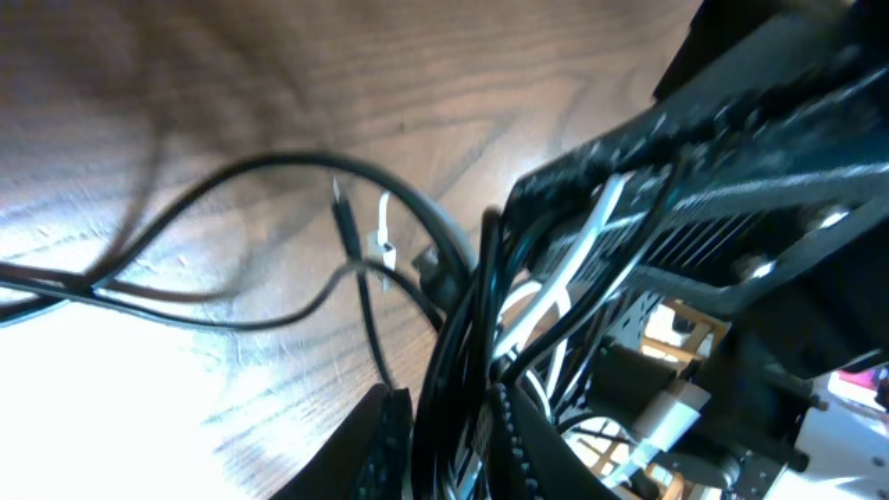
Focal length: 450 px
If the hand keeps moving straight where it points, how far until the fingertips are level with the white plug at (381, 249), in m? Approximately 0.127 meters.
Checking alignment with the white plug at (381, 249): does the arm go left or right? Pretty sure it's left.
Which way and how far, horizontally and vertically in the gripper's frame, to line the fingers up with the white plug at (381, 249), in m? You'd move 0.032 meters to the left and 0.024 meters down.
